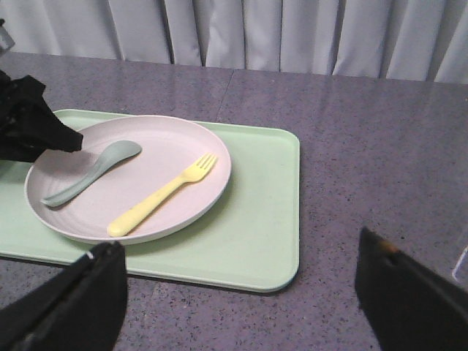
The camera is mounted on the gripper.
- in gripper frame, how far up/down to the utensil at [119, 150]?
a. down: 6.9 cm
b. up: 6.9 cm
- a
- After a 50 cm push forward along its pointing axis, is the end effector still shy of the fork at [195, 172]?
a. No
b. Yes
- a
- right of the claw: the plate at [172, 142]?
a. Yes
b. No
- b
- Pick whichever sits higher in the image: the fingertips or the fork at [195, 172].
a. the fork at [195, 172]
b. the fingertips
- a
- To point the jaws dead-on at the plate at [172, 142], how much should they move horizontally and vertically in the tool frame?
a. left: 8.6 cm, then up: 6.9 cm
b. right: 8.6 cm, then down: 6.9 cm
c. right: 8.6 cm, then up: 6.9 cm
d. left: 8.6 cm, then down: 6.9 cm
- d
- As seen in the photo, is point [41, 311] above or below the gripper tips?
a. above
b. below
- b
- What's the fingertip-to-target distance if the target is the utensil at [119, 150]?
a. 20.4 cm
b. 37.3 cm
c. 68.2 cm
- b
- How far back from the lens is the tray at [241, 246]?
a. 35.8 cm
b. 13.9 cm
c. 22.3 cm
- a
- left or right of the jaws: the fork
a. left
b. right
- a
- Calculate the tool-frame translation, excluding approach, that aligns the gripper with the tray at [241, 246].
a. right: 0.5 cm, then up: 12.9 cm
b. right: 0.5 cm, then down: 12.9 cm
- b
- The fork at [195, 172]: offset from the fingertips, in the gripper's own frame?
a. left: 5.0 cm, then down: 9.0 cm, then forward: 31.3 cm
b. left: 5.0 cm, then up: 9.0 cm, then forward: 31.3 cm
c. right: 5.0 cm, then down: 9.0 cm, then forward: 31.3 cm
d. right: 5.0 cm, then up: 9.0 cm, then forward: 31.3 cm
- a
